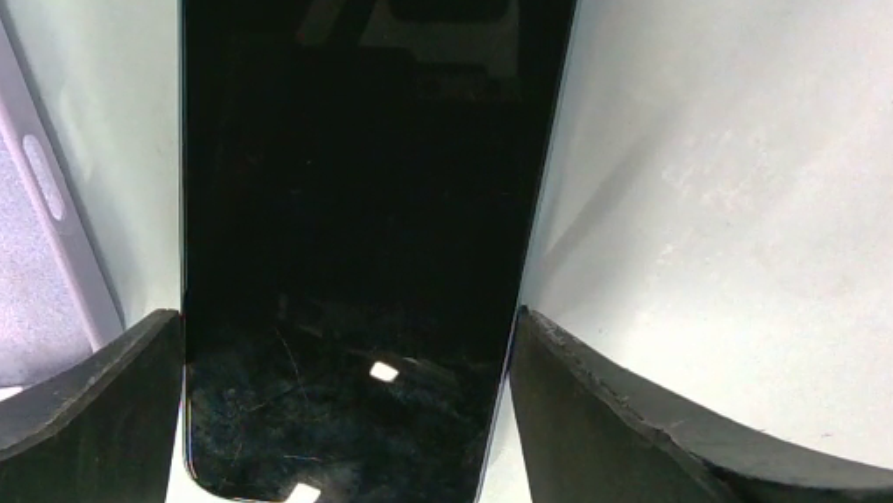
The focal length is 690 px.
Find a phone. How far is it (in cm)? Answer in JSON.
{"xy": [373, 172], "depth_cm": 13.9}
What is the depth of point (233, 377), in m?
0.160
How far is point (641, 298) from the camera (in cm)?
14.6
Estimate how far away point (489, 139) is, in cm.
13.5
